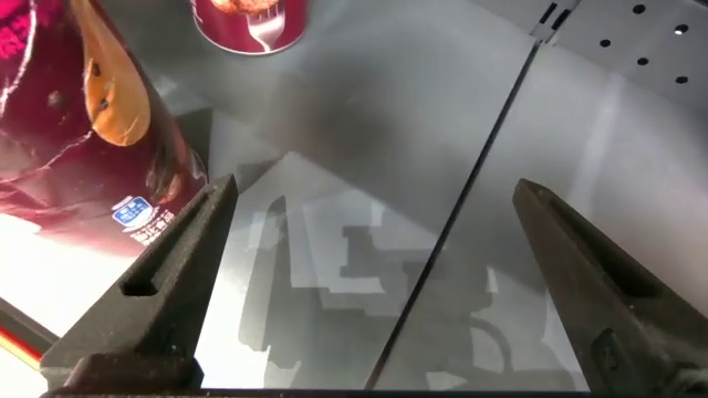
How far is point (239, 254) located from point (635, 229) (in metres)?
0.221

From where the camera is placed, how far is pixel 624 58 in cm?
23.3

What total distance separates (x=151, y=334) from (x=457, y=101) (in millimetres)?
208

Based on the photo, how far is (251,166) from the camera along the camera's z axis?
0.197 m

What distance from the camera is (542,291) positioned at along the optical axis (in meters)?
0.189

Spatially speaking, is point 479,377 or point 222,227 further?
point 479,377

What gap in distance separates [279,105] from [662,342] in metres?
0.196

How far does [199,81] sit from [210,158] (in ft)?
0.175

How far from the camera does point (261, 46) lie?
0.707 feet

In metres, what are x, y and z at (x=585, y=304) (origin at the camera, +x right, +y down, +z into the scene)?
(0.055, 0.025, 0.085)

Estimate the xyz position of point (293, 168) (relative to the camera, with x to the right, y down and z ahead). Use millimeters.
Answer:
(-33, -17, 199)

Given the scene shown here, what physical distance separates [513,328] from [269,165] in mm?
152

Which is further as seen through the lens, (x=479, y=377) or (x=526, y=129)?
(x=526, y=129)

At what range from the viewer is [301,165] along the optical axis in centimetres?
20.1

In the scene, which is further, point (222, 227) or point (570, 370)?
point (570, 370)

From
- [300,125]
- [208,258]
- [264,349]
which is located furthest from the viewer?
[300,125]

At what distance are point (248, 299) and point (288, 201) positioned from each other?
0.053 metres

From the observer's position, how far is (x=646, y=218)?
210 millimetres

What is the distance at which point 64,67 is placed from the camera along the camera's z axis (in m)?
0.078

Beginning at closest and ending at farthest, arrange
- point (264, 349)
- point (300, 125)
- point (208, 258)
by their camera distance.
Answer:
point (208, 258), point (264, 349), point (300, 125)

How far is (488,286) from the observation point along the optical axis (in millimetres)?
186

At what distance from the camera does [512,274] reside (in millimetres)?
190

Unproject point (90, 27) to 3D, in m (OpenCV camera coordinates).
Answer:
(-0.062, -0.041, 0.084)
